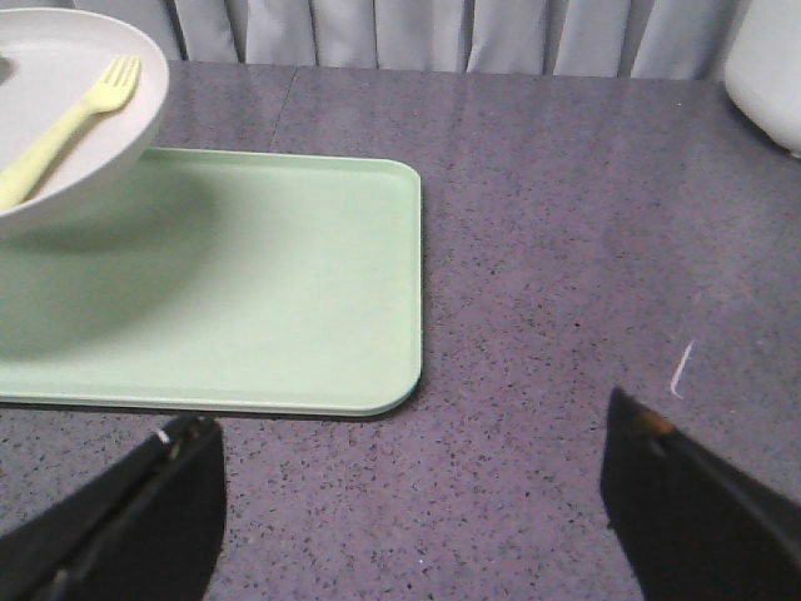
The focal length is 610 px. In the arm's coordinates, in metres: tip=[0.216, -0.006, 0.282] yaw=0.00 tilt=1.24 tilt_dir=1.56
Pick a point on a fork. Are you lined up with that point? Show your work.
Fork: at (113, 90)
Going straight down, the gripper lands: below the image
Error right in the image ≈ -0.188 m
Error up in the image ≈ 0.325 m
Image right, in the arm's axes = (cos(yaw), sin(yaw)) = (cos(0.00), sin(0.00)) = (1.000, 0.000)
Image up, in the arm's axes = (-sin(yaw), cos(yaw)) = (0.000, 1.000)
Move = error right × image right + error up × image up = -0.188 × (1.000, 0.000) + 0.325 × (0.000, 1.000) = (-0.188, 0.325) m
New position = tip + move = (0.216, -0.006) + (-0.188, 0.325) = (0.028, 0.319) m
Distance to move = √((-0.188)² + 0.325²) = 0.375 m
Lined up (within 0.02 m)? 0.375 ≥ 0.02, so no
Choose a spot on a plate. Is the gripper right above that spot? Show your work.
Plate: at (56, 50)
Going straight down, the gripper lands: below the image
Error right in the image ≈ -0.238 m
Error up in the image ≈ 0.367 m
Image right, in the arm's axes = (cos(yaw), sin(yaw)) = (cos(0.00), sin(0.00)) = (1.000, 0.000)
Image up, in the arm's axes = (-sin(yaw), cos(yaw)) = (0.000, 1.000)
Move = error right × image right + error up × image up = -0.238 × (1.000, 0.000) + 0.367 × (0.000, 1.000) = (-0.238, 0.367) m
New position = tip + move = (0.216, -0.006) + (-0.238, 0.367) = (-0.022, 0.361) m
Distance to move = √((-0.238)² + 0.367²) = 0.437 m
Lined up (within 0.02 m)? 0.437 ≥ 0.02, so no
